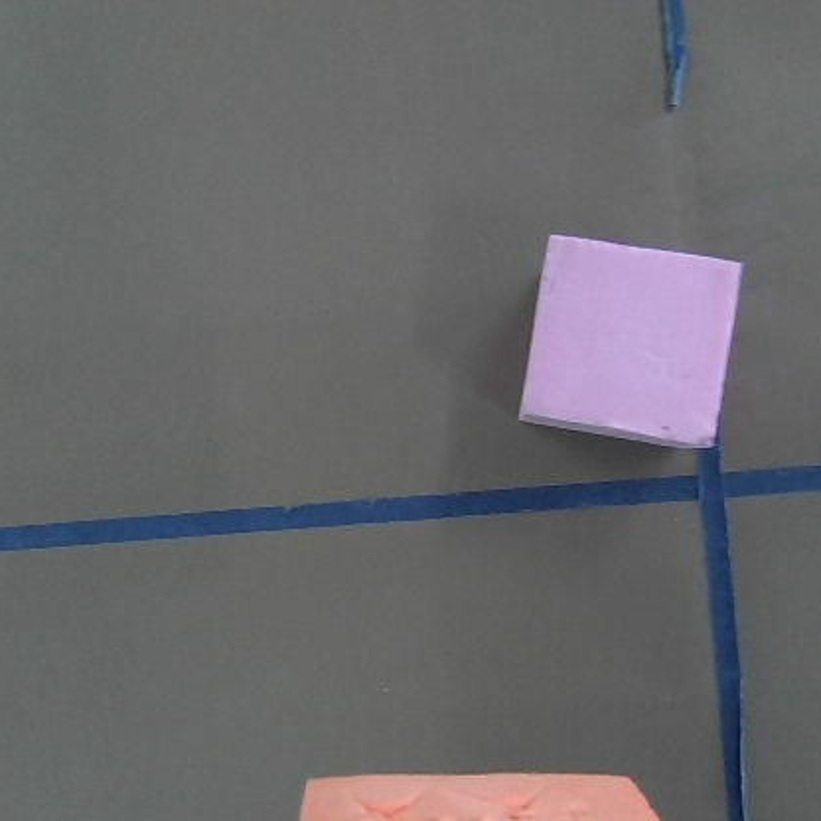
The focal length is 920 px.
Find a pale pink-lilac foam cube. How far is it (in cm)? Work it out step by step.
Position in the image: (632, 320)
Endpoints: (533, 327), (726, 357)
Span in the image = sqrt((726 - 533)**2 + (357 - 327)**2) = 195 px
Physical span ~ 6.3 cm
Distance = focal length * physical span / span in the image = 920 * 6.3 / 195 = 29.7 cm
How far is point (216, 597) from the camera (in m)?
0.37
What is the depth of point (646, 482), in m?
0.36
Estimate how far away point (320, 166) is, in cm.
36.4
